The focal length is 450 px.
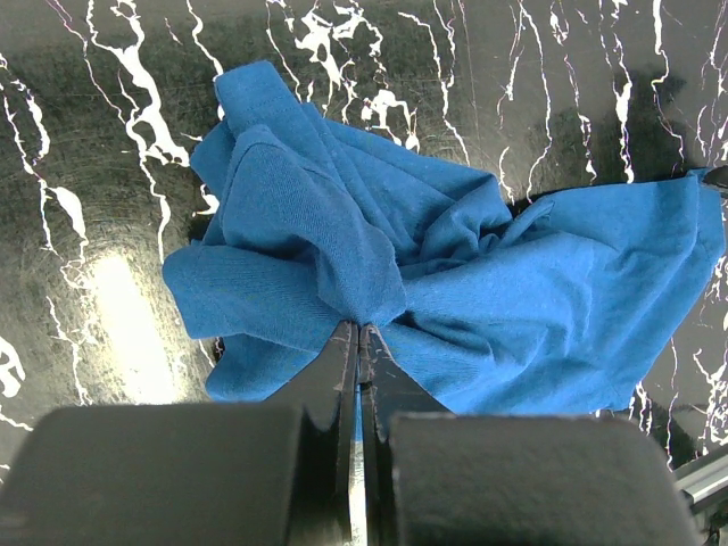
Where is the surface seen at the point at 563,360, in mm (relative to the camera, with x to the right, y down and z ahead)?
(152, 64, 339)

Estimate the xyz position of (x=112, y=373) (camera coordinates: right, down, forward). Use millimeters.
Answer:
(-144, 55, 249)

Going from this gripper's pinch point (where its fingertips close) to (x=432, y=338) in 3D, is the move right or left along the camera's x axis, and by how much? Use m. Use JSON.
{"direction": "right", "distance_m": 0.039}

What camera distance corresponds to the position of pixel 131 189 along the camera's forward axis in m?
0.234

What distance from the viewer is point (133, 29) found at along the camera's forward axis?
22.0 centimetres

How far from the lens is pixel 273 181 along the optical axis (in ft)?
0.582

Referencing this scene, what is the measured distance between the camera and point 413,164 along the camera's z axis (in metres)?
0.274

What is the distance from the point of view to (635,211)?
0.343m

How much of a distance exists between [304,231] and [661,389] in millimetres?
400

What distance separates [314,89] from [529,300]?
0.186m

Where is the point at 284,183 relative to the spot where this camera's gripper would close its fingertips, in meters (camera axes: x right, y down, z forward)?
(-0.030, -0.056, 0.027)

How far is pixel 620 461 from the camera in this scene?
0.102ft

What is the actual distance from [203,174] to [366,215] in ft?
0.300

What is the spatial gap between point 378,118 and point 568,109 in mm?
144

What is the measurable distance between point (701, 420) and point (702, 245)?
0.193 m

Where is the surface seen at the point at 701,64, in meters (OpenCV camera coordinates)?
(0.262, -0.166, 0.343)

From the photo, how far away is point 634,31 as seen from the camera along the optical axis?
317 millimetres

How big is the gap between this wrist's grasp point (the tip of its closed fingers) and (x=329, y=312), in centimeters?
2.5

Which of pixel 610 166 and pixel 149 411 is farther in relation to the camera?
pixel 610 166

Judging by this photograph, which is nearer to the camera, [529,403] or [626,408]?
[529,403]

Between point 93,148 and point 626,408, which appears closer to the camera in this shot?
point 93,148

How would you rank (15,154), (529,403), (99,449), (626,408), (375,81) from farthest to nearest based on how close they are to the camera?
(626,408) → (529,403) → (375,81) → (15,154) → (99,449)

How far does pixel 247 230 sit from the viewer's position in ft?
0.597

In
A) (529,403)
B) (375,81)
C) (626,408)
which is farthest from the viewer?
(626,408)

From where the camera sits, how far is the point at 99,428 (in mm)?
32

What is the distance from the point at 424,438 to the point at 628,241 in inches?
14.67

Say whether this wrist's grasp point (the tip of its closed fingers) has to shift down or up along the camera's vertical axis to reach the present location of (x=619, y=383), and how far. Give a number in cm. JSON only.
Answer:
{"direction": "down", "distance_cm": 6.6}
